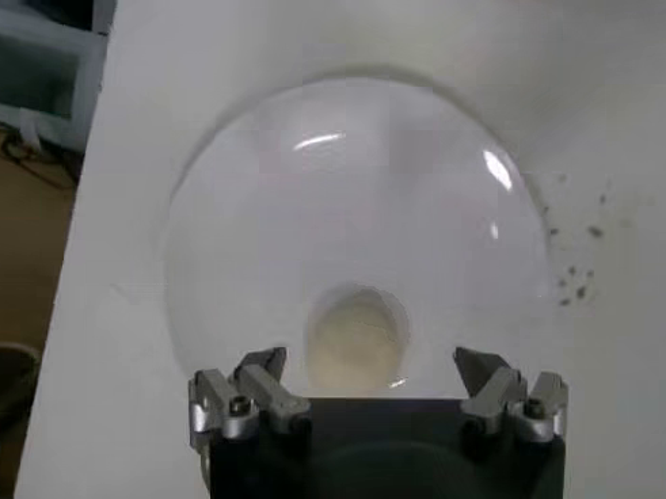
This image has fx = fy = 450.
**What's farther from the viewpoint: the spot at pixel (84,60) or the spot at pixel (491,247)?**
spot at pixel (84,60)

**How far away does the spot at pixel (482,341) sit from the point where this was shot? Report lengths in meters.**
0.388

**How far is the spot at pixel (491,247) away from the spot at pixel (604,473)? Report lengths in meters.**
0.247

**Depth to the spot at pixel (316,304), please. Report lengths in meters.**
0.382

**Does the gap between the lens and the spot at pixel (204,282) exceed 0.87m?**
No

